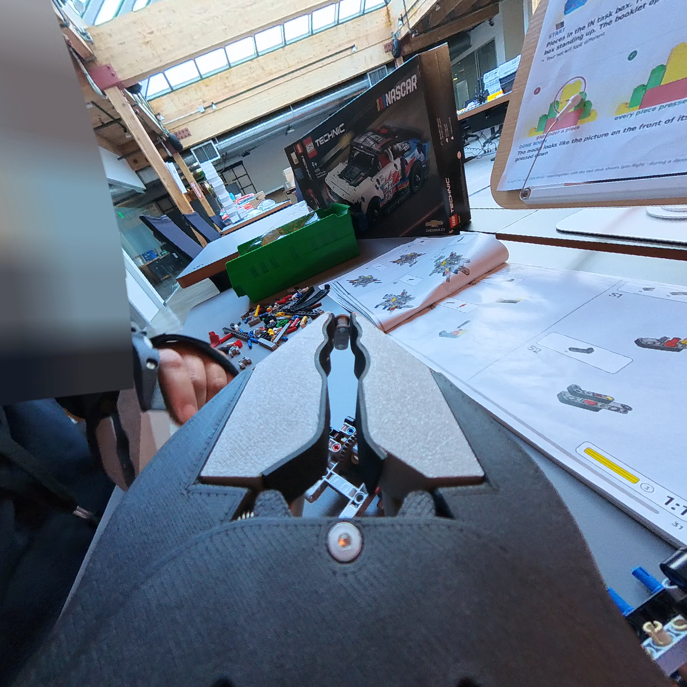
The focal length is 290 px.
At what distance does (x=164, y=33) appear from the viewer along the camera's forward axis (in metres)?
3.896

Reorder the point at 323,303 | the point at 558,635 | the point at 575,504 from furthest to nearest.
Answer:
1. the point at 323,303
2. the point at 575,504
3. the point at 558,635

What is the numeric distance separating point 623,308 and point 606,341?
1.78 inches

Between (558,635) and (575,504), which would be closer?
(558,635)

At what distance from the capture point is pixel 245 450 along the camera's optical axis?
0.069 m

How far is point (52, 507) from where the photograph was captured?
10.35 inches

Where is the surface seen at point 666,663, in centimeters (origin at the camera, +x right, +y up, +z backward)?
(9.4, -9.3, -8.3)

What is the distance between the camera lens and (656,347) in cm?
19.6

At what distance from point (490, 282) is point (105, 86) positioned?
595.2 cm

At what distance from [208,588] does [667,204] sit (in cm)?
38.2

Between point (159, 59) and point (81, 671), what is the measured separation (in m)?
6.119

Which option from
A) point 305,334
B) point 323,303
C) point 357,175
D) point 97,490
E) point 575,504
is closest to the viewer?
point 305,334

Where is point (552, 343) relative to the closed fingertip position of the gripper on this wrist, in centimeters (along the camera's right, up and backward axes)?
(17.0, -1.4, -8.0)

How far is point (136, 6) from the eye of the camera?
4.319 m

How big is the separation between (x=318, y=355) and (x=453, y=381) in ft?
0.561

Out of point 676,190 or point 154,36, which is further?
point 154,36

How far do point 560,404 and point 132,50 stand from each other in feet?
20.231

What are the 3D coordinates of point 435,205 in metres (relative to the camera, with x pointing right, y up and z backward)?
(0.168, 0.251, -0.526)

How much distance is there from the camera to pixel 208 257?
41.33 inches

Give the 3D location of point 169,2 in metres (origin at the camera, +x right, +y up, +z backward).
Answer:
(-2.298, 4.500, -3.805)

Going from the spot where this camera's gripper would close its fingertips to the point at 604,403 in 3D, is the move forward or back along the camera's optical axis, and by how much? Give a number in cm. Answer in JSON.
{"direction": "forward", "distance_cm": 2.7}

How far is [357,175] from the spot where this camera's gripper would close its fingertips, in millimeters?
604

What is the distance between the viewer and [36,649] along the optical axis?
21.5cm

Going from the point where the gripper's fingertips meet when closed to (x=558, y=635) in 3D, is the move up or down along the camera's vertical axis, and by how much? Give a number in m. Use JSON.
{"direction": "down", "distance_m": 0.055}

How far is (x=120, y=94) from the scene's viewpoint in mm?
3975

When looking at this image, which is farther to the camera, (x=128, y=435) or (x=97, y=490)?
(x=97, y=490)

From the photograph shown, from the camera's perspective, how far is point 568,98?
0.303 meters
